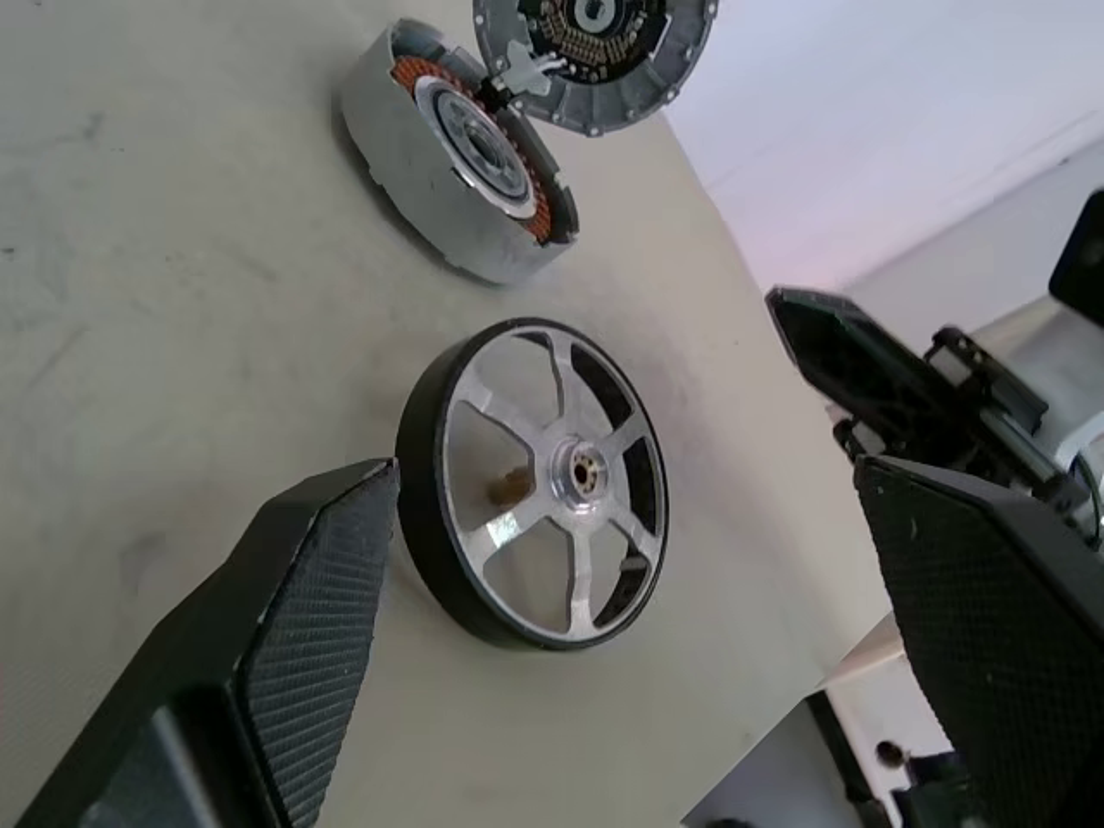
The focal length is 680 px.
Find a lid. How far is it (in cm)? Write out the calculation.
Pixel: (623, 56)
Endpoints: (489, 68), (692, 68)
Apparent span = 692 - 489 = 203 px
Actual span ≈ 7.9 cm
Depth = focal length · actual span / apparent span = 680 · 7.9 / 203 = 26.5 cm
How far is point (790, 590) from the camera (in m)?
0.354
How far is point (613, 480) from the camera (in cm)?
19.2
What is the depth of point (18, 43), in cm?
13.6
